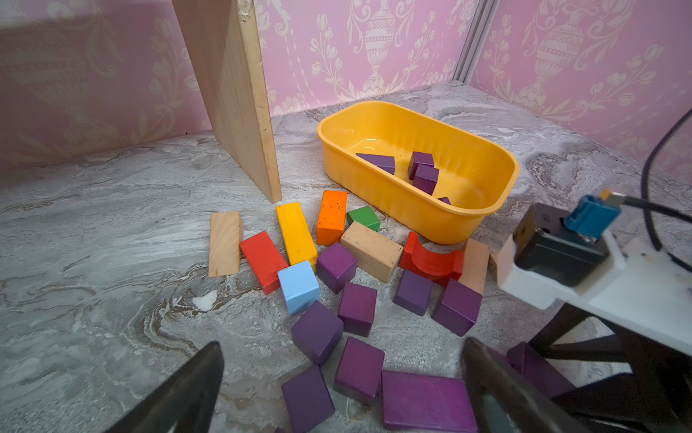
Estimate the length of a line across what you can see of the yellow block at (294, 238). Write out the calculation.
Physical size ≈ 2.9 cm
Opposite edges: (284, 241), (310, 235)
Apparent size = √((310 − 284)² + (241 − 235)²) = 27 px
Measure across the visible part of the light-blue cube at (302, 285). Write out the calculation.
Physical size ≈ 3.0 cm
Opposite edges: (283, 293), (316, 281)
Apparent size = √((316 − 283)² + (293 − 281)²) = 35 px
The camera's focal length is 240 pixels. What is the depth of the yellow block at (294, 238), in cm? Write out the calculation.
Depth = focal length × physical size / apparent size = 240 × 2.9 / 27 = 25.8 cm
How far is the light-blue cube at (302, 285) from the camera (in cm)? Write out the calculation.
Depth = focal length × physical size / apparent size = 240 × 3.0 / 35 = 20.6 cm
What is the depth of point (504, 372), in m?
0.074
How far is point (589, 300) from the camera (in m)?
0.123
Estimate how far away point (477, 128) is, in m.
0.500
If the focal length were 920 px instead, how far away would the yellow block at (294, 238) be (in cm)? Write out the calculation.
Depth = focal length × physical size / apparent size = 920 × 2.9 / 27 = 98.8 cm
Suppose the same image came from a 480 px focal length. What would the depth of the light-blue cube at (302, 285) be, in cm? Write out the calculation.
Depth = focal length × physical size / apparent size = 480 × 3.0 / 35 = 41.1 cm
